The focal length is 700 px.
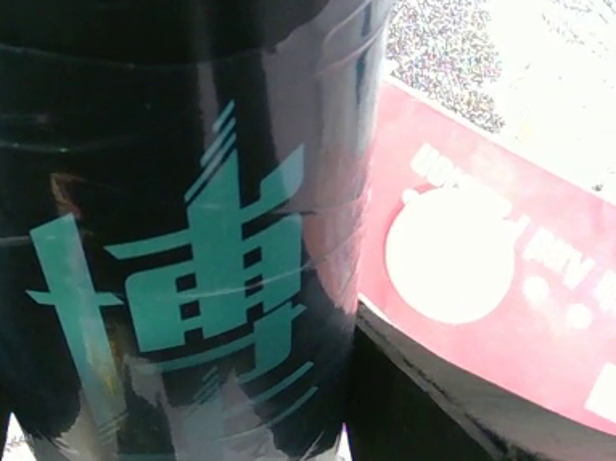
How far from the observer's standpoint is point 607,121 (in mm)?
421

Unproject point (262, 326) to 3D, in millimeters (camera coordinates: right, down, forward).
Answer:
(-7, 14, 98)

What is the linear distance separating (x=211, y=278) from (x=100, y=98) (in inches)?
1.14

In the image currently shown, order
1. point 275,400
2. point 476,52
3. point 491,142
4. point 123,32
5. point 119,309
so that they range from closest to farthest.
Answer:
1. point 123,32
2. point 119,309
3. point 275,400
4. point 491,142
5. point 476,52

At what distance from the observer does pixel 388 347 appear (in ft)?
0.393

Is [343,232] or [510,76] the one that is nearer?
[343,232]

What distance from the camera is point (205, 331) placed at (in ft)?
0.306

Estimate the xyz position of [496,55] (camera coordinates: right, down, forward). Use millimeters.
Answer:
(101, -97, 411)

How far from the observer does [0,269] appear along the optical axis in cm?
8.4

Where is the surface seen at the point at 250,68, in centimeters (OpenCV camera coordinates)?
(-0.6, -1.7, 7.5)

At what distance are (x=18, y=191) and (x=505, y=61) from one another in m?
0.375

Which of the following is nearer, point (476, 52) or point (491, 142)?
point (491, 142)

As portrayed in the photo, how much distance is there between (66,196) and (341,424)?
0.252 ft

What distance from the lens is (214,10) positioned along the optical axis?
0.069 metres

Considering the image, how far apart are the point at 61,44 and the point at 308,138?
0.106ft

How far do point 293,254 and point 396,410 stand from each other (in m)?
0.034

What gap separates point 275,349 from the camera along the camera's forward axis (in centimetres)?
10.2

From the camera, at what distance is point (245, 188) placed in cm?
8.3

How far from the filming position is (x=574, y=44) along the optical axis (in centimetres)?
42.5

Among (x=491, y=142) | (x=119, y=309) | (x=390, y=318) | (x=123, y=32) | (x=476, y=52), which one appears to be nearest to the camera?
(x=123, y=32)

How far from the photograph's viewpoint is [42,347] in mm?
91

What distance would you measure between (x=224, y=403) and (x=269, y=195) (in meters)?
0.035

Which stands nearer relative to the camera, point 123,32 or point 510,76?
point 123,32
